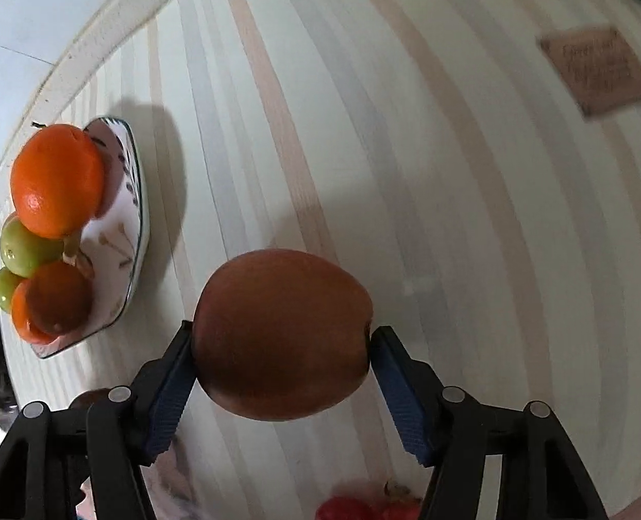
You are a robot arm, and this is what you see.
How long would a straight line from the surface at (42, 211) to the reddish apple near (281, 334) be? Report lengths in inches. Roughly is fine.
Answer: 7 in
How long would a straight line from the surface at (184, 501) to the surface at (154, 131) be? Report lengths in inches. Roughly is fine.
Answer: 11 in
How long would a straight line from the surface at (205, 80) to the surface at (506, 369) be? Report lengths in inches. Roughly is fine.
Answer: 9 in
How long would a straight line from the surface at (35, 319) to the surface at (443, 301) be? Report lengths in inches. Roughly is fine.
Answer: 10 in
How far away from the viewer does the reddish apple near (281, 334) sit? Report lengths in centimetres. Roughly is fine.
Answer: 9 cm
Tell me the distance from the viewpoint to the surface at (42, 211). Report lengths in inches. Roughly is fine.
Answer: 5 in
